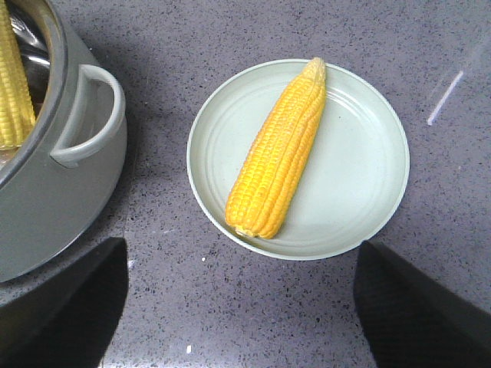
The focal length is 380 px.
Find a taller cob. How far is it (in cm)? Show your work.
Position in the image: (266, 183)
Endpoints: (256, 136), (307, 156)
Size in pixels = √((307 − 256)² + (156 − 136)²) = 55 px
Physical size ≈ 4.7 cm
Depth = focal length × physical size ÷ size in pixels = 380 × 4.7 ÷ 55 = 32.5 cm
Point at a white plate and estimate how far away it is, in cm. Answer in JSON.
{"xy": [354, 180], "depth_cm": 35.0}
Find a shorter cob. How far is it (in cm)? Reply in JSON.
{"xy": [18, 119], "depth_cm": 30.0}
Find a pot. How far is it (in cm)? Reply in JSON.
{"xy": [58, 182], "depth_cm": 26.7}
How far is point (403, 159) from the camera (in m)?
0.337
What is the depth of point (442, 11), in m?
0.430
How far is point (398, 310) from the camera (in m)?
0.098
